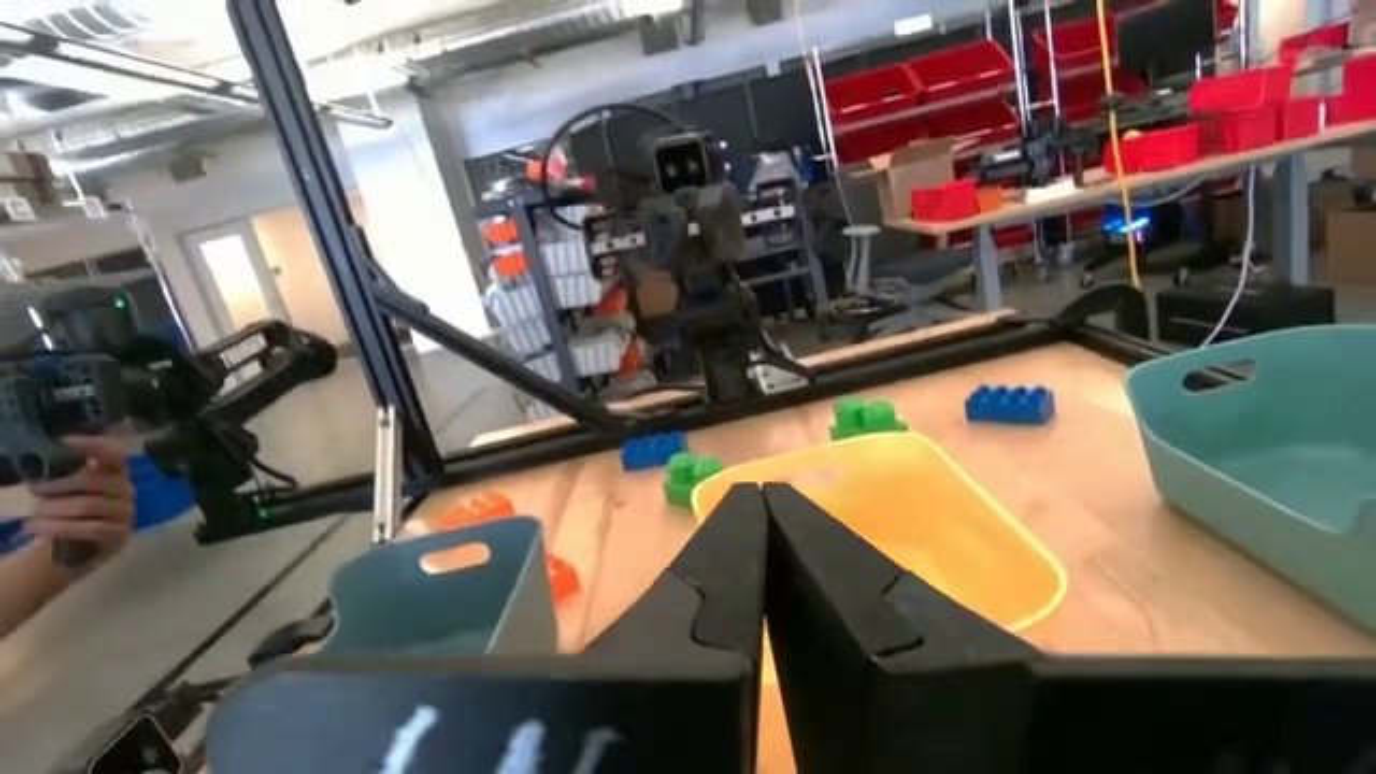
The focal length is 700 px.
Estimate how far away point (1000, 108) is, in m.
3.984
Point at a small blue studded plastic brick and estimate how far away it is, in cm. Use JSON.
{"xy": [996, 405], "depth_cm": 58.1}
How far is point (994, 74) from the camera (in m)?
3.927
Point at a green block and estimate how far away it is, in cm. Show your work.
Position in the image: (863, 418)
Endpoints: (835, 420), (895, 412)
Apparent size = √((895 - 835)² + (420 - 412)²) = 61 px
Actual size ≈ 5.1 cm
Depth = focal length · actual size / apparent size = 700 · 5.1 / 61 = 58.5 cm
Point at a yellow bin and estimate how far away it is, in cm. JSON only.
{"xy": [882, 480], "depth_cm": 42.4}
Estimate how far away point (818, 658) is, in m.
0.073
